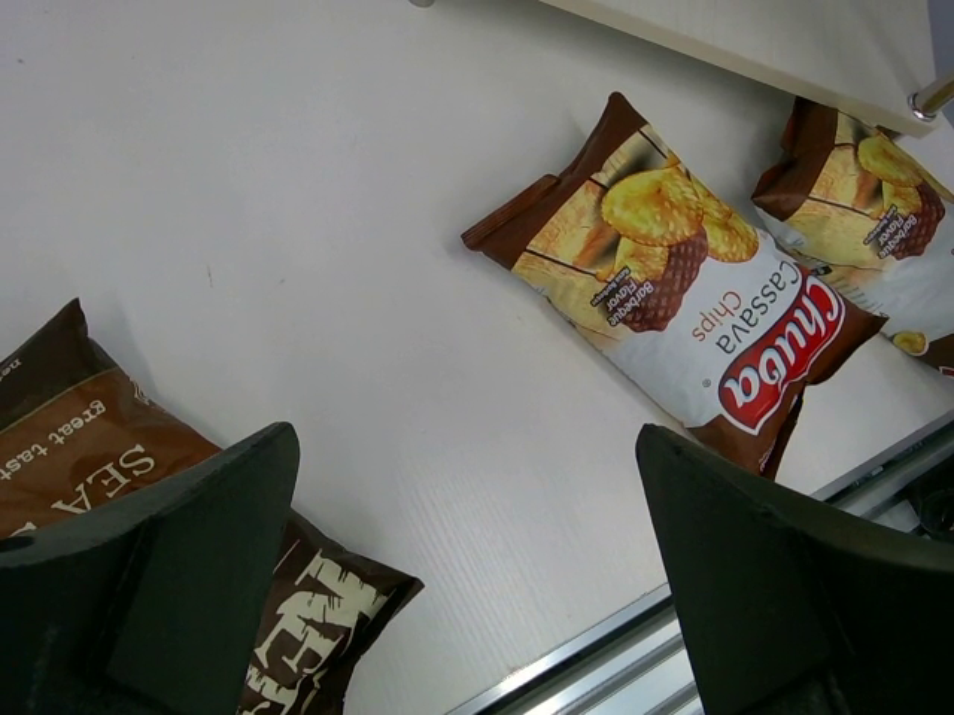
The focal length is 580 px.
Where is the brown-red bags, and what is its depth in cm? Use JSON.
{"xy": [701, 304], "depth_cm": 39.0}
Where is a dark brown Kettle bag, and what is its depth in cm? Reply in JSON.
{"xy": [90, 447], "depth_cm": 29.4}
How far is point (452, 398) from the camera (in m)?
0.406
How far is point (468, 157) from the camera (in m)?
0.470
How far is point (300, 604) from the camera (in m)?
0.301
